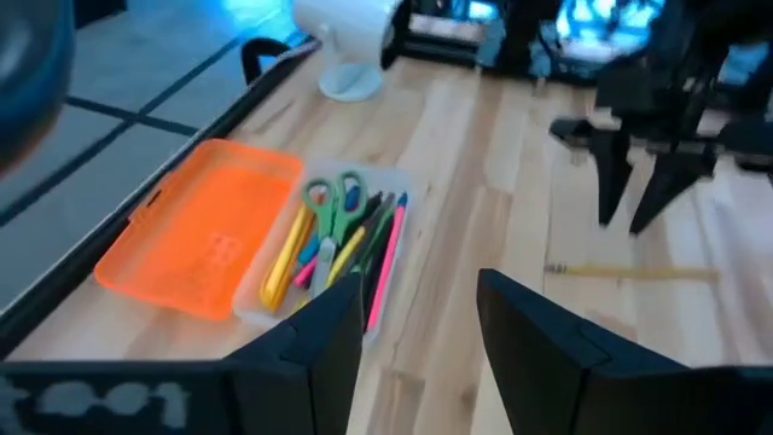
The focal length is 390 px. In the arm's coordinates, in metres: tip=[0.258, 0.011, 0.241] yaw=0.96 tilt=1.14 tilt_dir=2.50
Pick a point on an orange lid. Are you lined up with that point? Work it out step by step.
Orange lid: at (178, 257)
Where the gripper would land if it went straight down: below the picture
Error right in the picture ~ -0.219 m
Error up in the picture ~ 0.199 m
Picture right, in the arm's axes = (cos(yaw), sin(yaw)) = (cos(0.96), sin(0.96)) = (0.574, 0.819)
Picture up, in the arm's axes = (-sin(yaw), cos(yaw)) = (-0.819, 0.574)
Move = error right * picture right + error up * picture up = -0.219 * (0.574, 0.819) + 0.199 * (-0.819, 0.574) = (-0.289, -0.065) m
Goal = tip + move = (0.258, 0.011) + (-0.289, -0.065) = (-0.031, -0.054) m
Length of the move = sqrt((-0.289)**2 + (-0.065)**2) = 0.296 m
Lined up (within 0.02 m)? 0.296 >= 0.02, so no
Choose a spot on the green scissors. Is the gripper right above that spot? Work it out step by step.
Green scissors: at (336, 218)
Where the gripper would land if it went straight down: below the picture
Error right in the picture ~ -0.054 m
Error up in the picture ~ 0.237 m
Picture right, in the arm's axes = (cos(yaw), sin(yaw)) = (cos(0.96), sin(0.96)) = (0.574, 0.819)
Picture up, in the arm's axes = (-sin(yaw), cos(yaw)) = (-0.819, 0.574)
Move = error right * picture right + error up * picture up = -0.054 * (0.574, 0.819) + 0.237 * (-0.819, 0.574) = (-0.225, 0.092) m
Goal = tip + move = (0.258, 0.011) + (-0.225, 0.092) = (0.033, 0.103) m
Length of the move = sqrt((-0.225)**2 + 0.092**2) = 0.243 m
Lined up (within 0.02 m)? 0.243 >= 0.02, so no
